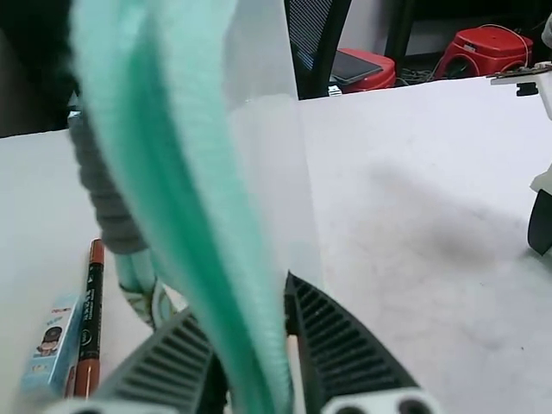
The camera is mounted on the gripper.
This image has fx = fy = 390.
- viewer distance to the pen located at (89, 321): 0.231 meters.
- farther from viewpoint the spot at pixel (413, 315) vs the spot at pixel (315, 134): The spot at pixel (315, 134).
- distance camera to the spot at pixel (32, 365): 0.209 meters.
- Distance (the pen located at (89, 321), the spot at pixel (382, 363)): 0.182 meters.
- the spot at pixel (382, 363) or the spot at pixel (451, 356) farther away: The spot at pixel (451, 356).
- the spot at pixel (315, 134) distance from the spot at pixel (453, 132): 0.140 meters.
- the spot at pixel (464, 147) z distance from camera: 0.380 meters.
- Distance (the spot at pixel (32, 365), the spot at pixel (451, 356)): 0.233 meters.
